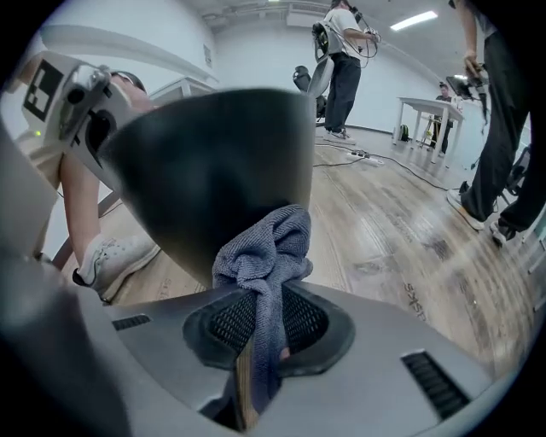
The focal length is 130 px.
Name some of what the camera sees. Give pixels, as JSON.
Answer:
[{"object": "crumpled grey-blue microfibre cloth", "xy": [264, 247]}]

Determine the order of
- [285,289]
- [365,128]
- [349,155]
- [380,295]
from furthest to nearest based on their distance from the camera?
[365,128] > [349,155] > [380,295] > [285,289]

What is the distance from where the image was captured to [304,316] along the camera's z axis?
6.7 centimetres

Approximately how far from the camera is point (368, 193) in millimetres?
414

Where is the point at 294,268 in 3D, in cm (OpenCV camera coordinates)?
(2.0, 4.5, 10.6)

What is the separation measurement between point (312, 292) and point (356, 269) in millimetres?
203

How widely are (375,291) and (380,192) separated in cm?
41.1

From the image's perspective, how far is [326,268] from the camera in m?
0.230

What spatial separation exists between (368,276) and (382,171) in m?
0.670

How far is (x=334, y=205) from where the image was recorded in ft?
1.234

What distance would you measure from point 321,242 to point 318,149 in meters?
0.881

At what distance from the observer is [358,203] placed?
374 millimetres

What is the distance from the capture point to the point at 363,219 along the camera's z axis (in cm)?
31.6

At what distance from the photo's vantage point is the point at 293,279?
0.336ft

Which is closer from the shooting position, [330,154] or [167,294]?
[167,294]

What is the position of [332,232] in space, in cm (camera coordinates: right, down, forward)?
(14.9, 3.9, 29.6)

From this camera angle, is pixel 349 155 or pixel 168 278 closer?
pixel 168 278

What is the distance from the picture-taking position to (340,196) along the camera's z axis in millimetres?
408
